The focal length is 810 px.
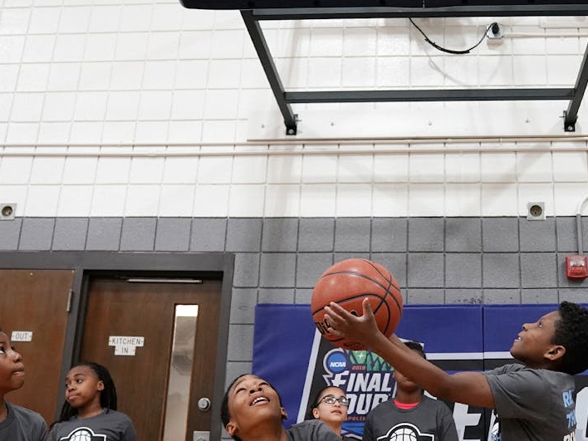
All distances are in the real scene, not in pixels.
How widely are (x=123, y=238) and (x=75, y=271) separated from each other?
37 cm

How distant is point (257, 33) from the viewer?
482 centimetres

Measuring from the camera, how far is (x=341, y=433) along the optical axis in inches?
190

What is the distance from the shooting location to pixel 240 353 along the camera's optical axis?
5319mm

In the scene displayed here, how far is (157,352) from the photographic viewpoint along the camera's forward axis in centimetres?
551

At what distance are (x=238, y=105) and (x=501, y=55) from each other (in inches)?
75.5

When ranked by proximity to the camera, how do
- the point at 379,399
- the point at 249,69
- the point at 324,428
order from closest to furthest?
1. the point at 324,428
2. the point at 379,399
3. the point at 249,69

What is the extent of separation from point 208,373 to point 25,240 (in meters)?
1.58

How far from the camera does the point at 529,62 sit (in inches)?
222

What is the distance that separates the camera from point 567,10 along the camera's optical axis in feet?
13.5

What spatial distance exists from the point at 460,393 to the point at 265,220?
10.7ft

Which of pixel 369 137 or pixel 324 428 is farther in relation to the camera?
pixel 369 137

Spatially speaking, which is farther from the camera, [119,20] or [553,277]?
[119,20]

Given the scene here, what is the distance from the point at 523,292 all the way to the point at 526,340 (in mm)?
2428

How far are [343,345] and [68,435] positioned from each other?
262cm

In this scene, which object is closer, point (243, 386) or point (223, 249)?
point (243, 386)

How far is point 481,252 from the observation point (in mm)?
5269

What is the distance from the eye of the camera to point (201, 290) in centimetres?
560

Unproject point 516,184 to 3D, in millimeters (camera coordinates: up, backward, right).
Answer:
(241, -5388, 1505)

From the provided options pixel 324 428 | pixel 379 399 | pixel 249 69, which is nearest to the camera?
pixel 324 428

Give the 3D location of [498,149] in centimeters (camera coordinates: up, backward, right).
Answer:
(49, -547, 141)

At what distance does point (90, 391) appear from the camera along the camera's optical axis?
185 inches

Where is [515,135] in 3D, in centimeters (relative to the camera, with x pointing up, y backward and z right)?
(58, -547, 152)
